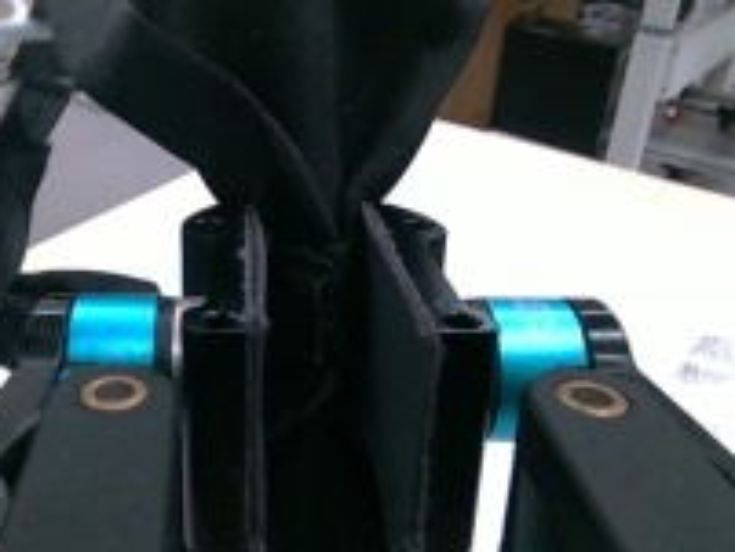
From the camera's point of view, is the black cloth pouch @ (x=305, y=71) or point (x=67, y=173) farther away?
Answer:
Point (x=67, y=173), by depth.
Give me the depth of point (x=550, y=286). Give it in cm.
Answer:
It's roughly 46.9 cm from the lens.
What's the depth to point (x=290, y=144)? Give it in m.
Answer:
I'd say 0.100 m.
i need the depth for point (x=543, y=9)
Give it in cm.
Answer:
Roughly 235.8 cm from the viewpoint.
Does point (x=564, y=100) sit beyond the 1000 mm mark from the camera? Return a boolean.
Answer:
true
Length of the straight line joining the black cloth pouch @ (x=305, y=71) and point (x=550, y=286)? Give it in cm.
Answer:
roughly 38.3 cm
